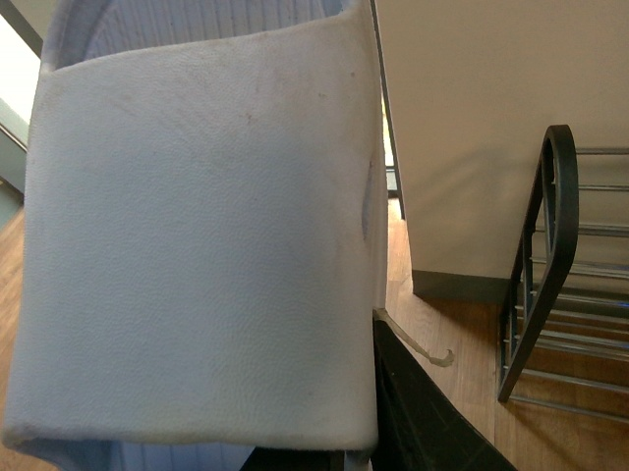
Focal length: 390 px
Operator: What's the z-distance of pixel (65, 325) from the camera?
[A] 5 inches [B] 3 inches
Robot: [B]
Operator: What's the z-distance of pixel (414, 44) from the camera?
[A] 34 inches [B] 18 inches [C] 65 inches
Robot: [B]
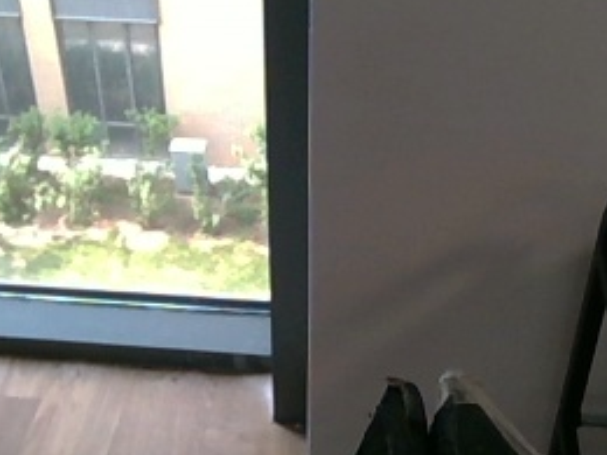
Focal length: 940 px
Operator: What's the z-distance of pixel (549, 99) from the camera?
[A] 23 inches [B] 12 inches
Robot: [A]
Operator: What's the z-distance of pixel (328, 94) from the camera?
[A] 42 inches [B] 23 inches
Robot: [B]
